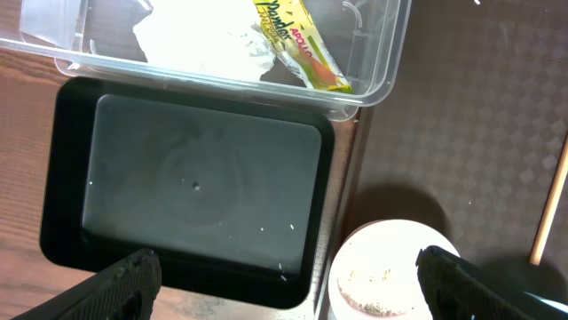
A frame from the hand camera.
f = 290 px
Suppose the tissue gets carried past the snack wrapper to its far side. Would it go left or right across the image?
right
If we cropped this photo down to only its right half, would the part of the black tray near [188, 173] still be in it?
no
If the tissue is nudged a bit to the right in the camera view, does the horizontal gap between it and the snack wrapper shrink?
yes
